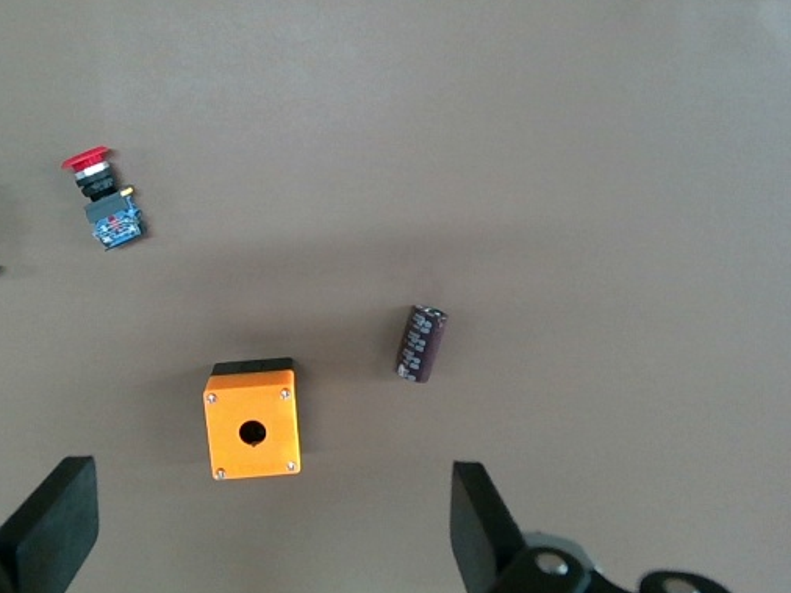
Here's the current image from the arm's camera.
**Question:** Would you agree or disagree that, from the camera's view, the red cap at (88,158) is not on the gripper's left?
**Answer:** Disagree.

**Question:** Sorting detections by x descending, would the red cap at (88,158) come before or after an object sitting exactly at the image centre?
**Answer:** After.

